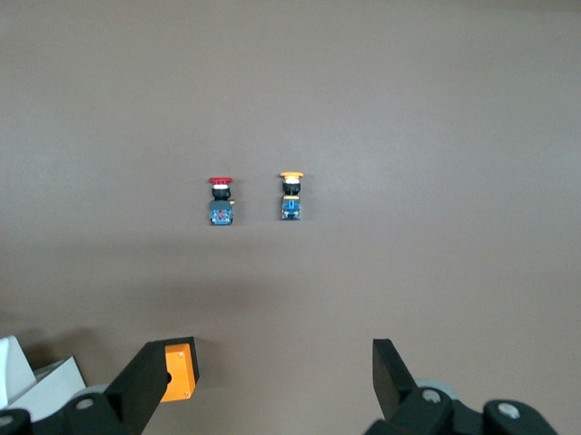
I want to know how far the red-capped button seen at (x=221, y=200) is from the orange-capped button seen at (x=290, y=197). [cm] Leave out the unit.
11.3
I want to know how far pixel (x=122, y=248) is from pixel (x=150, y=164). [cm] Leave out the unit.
15.2
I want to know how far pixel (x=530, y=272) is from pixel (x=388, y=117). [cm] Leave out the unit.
37.1
